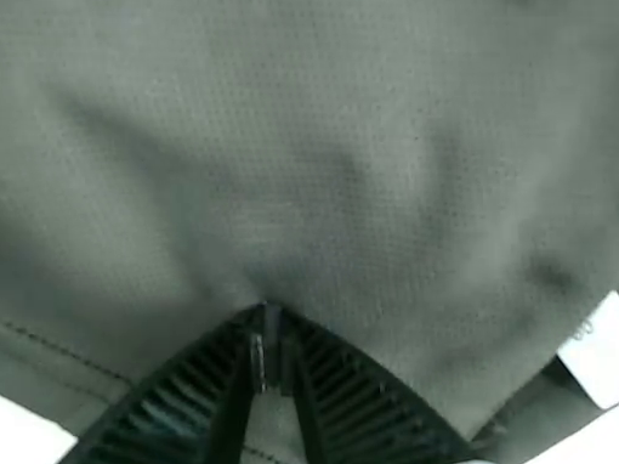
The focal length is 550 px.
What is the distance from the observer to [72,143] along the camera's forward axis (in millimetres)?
117

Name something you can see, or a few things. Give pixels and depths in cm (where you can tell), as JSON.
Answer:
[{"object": "dark shirt", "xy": [306, 133], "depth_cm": 11.0}, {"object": "white label", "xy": [609, 365]}]

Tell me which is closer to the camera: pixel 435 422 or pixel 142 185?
pixel 435 422

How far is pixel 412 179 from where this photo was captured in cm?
11.3

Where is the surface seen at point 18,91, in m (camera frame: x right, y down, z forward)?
(-0.060, -0.029, 0.114)

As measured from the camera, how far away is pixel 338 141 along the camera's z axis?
4.33 inches

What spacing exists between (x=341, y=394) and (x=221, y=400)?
0.070ft

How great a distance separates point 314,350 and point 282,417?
3.0 cm

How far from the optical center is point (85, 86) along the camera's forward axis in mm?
111

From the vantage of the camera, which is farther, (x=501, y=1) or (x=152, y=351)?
(x=152, y=351)

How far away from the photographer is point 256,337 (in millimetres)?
115

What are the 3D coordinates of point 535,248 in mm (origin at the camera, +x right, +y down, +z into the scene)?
(50, 4, 121)

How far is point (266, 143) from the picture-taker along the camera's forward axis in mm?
112

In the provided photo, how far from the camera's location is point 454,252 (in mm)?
117

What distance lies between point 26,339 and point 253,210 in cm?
6.5

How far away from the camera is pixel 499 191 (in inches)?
4.49

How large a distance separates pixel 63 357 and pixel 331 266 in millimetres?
70
